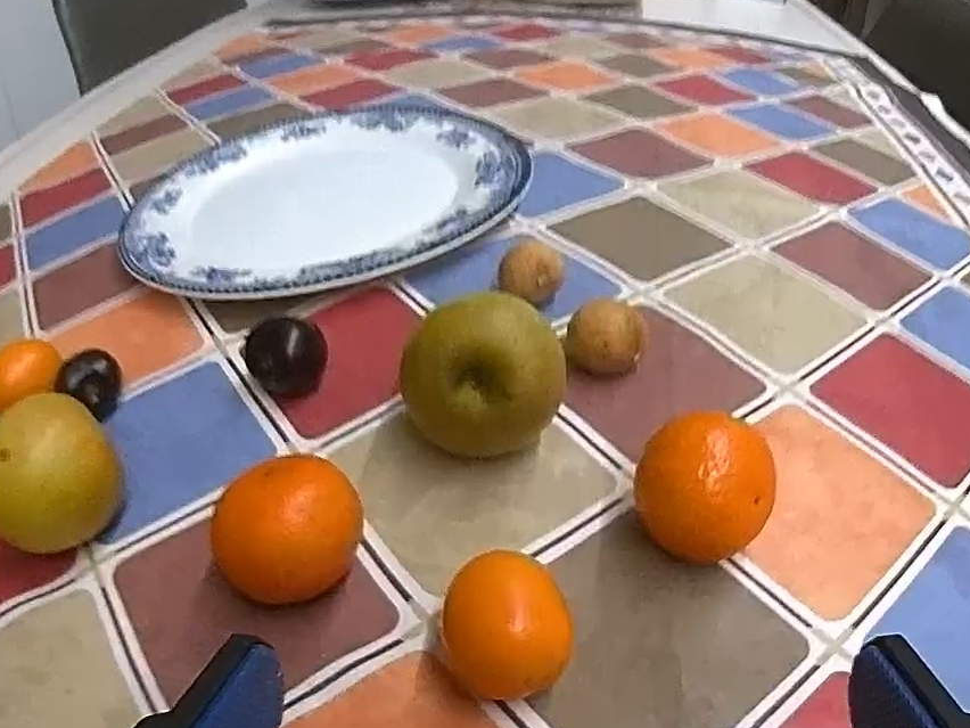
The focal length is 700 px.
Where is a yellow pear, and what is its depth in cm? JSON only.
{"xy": [47, 469], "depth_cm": 15.5}
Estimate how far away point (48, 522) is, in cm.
15.7
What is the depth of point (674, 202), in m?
0.35
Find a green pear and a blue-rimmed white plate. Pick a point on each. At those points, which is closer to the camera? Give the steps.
Green pear: at (483, 373), depth ≈ 19.2 cm
Blue-rimmed white plate: at (147, 247), depth ≈ 28.8 cm
Compare the depths: 19.2 < 28.8
Answer: green pear
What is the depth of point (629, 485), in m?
0.21
